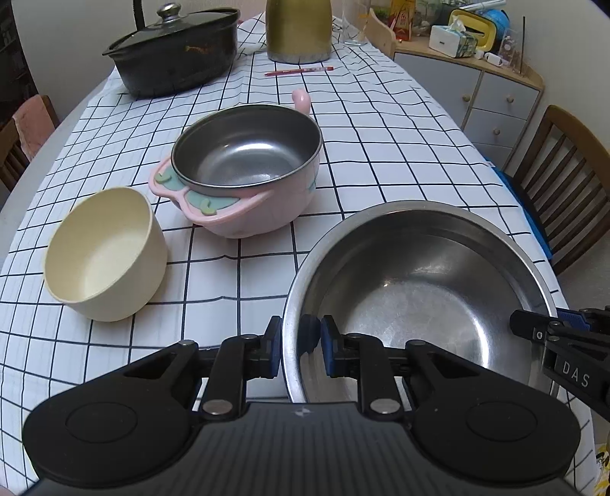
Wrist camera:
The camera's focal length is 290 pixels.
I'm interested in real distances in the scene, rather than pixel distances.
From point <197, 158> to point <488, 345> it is 0.281 meters.
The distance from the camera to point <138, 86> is 0.387 meters.
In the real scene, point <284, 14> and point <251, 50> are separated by 0.148 meters, point to point.
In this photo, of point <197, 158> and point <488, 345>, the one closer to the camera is point <488, 345>.
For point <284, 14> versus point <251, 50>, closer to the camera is point <284, 14>.
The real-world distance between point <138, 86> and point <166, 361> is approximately 0.519 meters.
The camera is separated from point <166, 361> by 0.082 meters.
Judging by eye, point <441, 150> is 0.321 meters from the camera.
